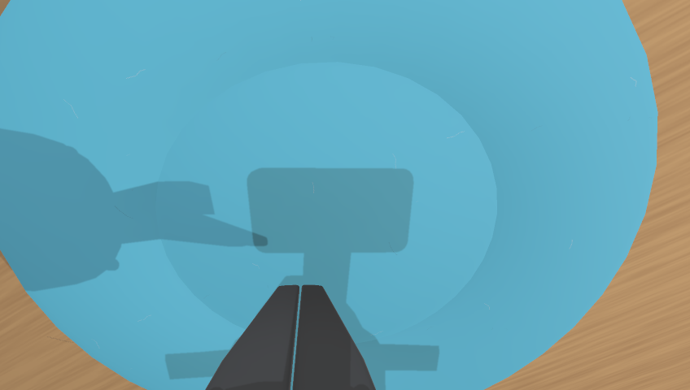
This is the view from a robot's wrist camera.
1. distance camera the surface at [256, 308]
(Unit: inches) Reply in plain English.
Along the camera's viewing axis, the surface at [256, 308] is 6.1 inches out.
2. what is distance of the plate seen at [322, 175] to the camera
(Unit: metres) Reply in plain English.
The z-distance from the camera to the plate seen at [322, 175] is 0.127 metres.
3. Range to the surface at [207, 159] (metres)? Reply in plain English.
Along the camera's viewing axis, the surface at [207, 159] is 0.122 metres out.
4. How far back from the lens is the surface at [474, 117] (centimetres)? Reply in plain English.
Relative to the camera, the surface at [474, 117] sits at a depth of 11.8 centimetres.
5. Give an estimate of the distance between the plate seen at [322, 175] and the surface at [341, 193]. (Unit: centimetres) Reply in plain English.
The vector from the plate seen at [322, 175] to the surface at [341, 193] has a length of 1.0 centimetres.
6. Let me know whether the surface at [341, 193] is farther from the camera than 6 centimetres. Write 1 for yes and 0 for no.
1
